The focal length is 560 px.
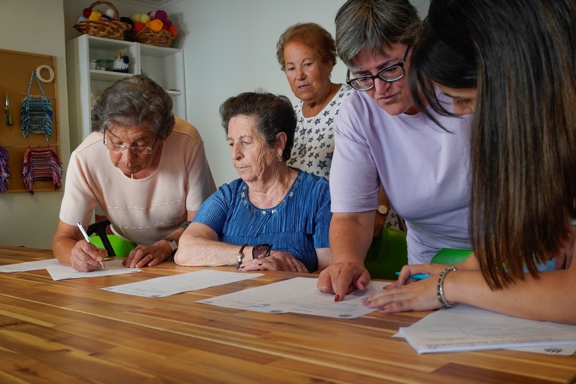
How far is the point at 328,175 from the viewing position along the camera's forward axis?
8.25ft

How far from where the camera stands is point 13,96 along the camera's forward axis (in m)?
4.38

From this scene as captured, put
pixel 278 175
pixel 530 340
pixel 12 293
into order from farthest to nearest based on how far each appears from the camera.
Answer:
pixel 278 175, pixel 12 293, pixel 530 340

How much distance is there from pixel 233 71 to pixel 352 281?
4.19 metres

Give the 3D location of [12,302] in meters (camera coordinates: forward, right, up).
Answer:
(1.34, -0.66, -0.26)

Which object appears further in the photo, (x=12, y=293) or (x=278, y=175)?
(x=278, y=175)

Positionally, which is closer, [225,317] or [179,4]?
[225,317]

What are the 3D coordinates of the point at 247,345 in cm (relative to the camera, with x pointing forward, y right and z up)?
(88, -6, -24)

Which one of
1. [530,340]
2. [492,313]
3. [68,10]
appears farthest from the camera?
[68,10]

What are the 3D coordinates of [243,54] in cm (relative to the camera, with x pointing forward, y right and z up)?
(509, -40, 125)

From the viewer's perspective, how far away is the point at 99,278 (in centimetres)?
169

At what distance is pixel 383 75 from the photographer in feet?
4.57

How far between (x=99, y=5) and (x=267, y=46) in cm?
169

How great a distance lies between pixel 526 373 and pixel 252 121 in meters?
1.60

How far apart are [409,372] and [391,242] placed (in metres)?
1.39

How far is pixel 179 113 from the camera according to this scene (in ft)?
18.5

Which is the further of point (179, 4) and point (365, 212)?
point (179, 4)

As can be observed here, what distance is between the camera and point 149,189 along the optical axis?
2.43m

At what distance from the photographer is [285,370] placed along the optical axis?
76 centimetres

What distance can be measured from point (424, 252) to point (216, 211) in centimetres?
81

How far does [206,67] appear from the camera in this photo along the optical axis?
5.42 meters

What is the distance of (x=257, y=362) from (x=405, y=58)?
883 millimetres

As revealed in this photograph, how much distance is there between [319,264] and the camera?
196 cm
